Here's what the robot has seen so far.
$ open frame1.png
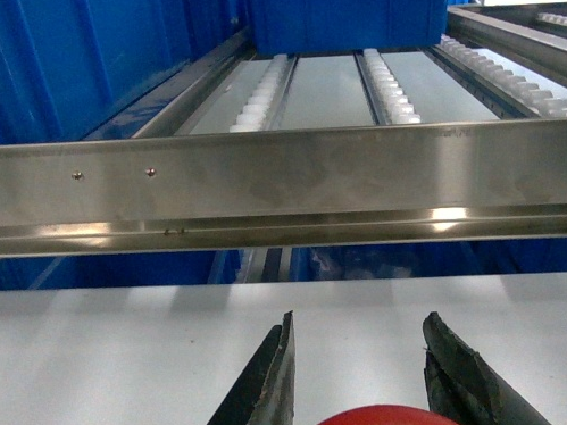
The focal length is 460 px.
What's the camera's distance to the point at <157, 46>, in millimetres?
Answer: about 610 mm
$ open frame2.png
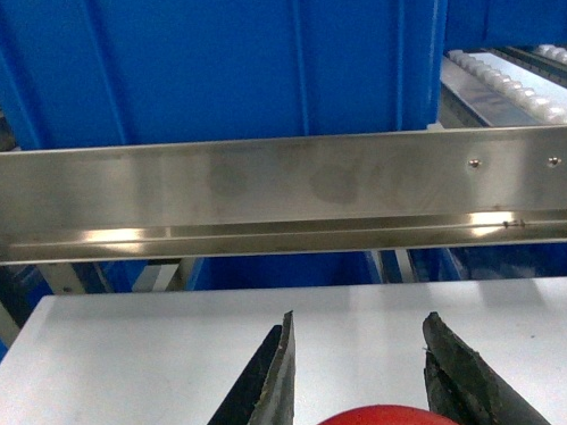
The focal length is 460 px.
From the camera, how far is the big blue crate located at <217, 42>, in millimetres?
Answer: about 307 mm
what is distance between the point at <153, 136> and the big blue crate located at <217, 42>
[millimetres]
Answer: about 84 mm
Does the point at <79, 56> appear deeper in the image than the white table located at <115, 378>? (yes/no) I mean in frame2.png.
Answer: no
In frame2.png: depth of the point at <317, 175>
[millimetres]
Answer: about 340 mm
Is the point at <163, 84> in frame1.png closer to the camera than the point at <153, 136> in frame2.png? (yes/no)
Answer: no
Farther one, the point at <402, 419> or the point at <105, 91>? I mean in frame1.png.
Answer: the point at <105, 91>
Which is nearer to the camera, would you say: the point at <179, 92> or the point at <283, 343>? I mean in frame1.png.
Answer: the point at <283, 343>
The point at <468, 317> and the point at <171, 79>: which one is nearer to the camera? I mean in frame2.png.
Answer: the point at <171, 79>
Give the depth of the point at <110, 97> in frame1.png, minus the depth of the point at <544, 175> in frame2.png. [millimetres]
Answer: 147 mm
